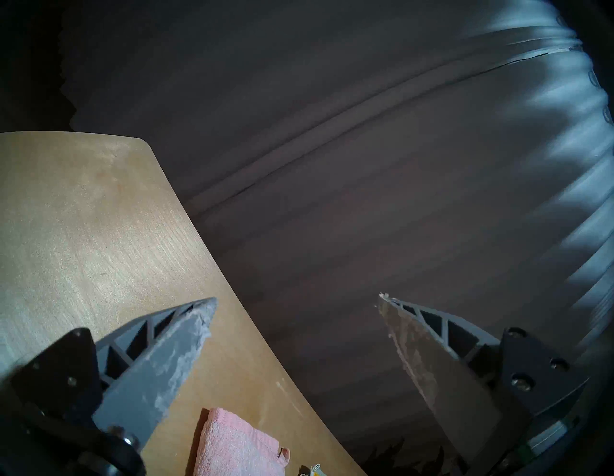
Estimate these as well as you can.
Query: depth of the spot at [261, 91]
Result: 80.7 centimeters
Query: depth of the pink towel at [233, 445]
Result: 21.0 centimeters
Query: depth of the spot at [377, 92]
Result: 78.2 centimeters
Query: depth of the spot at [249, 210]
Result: 93.4 centimeters
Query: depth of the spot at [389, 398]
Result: 107.5 centimeters
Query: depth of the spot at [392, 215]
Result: 89.1 centimeters
